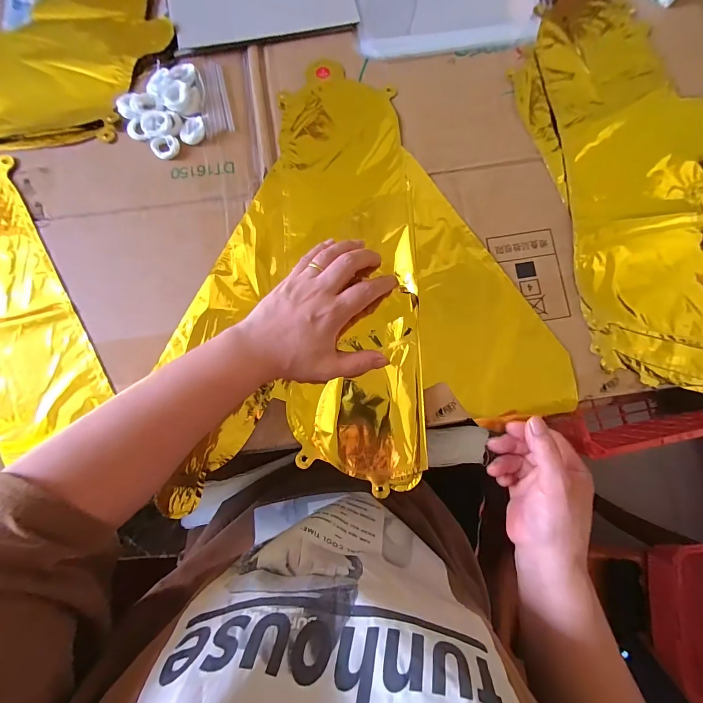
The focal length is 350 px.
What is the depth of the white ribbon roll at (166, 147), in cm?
35.3
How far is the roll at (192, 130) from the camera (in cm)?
35.7
